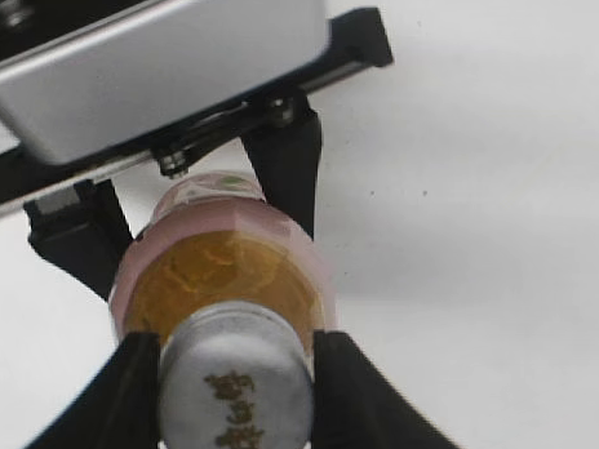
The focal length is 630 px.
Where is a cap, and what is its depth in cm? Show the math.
Location: (236, 387)
Opposite edges: (160, 393), (311, 393)
Apparent size = 311 - 160 = 151 px
Actual size ≈ 2.6 cm
Distance from the camera = focal length · actual size / apparent size = 630 · 2.6 / 151 = 10.8 cm
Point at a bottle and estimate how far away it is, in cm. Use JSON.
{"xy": [222, 278], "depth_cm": 14.0}
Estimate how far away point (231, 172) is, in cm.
31.9
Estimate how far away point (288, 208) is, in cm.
19.7
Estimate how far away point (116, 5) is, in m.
0.109
